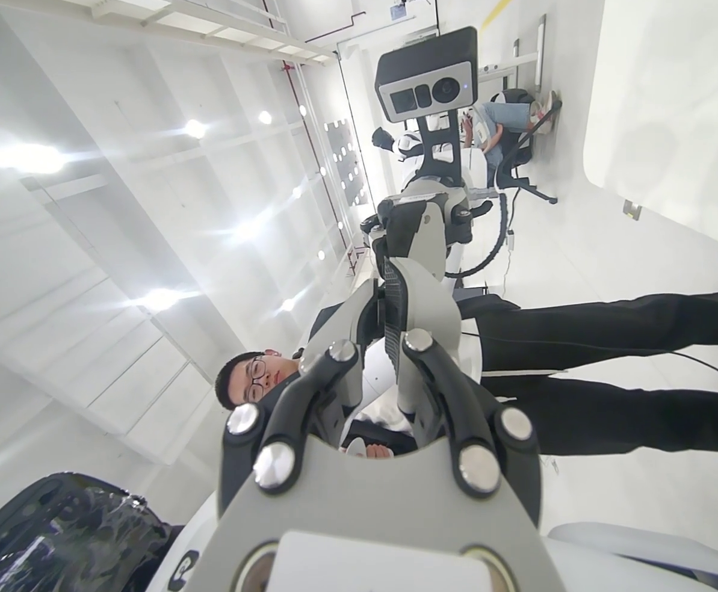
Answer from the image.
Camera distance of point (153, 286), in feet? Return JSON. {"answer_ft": 14.7}
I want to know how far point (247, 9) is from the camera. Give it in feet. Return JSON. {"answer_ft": 15.9}
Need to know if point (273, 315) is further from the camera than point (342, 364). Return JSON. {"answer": true}
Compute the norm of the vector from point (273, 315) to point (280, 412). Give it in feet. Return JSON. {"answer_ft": 19.4}
